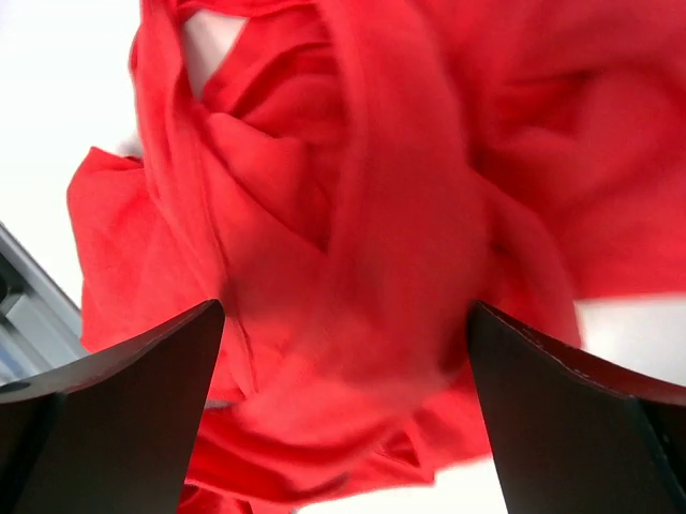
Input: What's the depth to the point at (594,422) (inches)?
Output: Roughly 2.8in from the viewpoint.
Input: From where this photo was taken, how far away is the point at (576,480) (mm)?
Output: Looks like 79mm.
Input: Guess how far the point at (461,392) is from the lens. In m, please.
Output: Its depth is about 0.181m.
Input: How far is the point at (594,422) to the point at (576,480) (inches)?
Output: It comes to 0.6in.
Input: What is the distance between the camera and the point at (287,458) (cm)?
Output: About 19.1cm.
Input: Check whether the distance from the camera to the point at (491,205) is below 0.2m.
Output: yes
